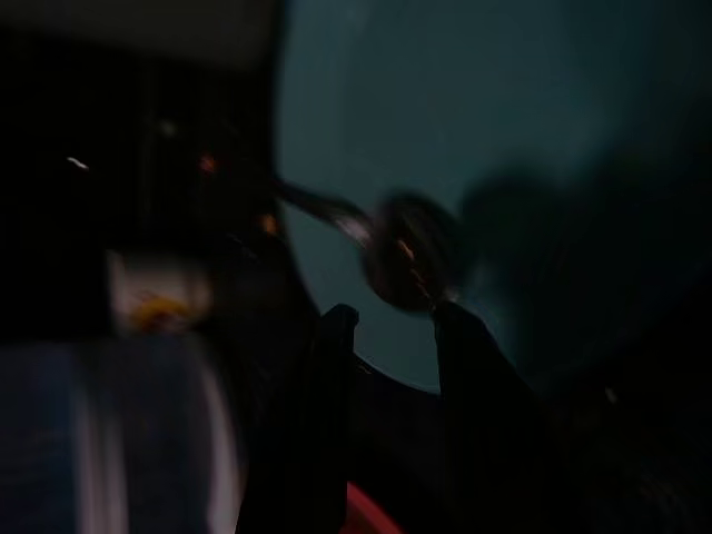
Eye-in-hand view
(1) What's the depth of pixel (298, 165) in this frame? I need it in centimetres.
Solution: The distance from the camera to pixel (298, 165) is 22.2 cm.
(2) Could you estimate how far pixel (193, 474) is from the camera? I need it in centimetres.
Solution: Pixel (193, 474) lies at roughly 35.0 cm from the camera.
(3) Report the depth difference of pixel (230, 130) with respect to pixel (413, 89). I need it in centimetres.
Solution: Along the optical axis, pixel (230, 130) is offset behind pixel (413, 89) by 18.8 cm.
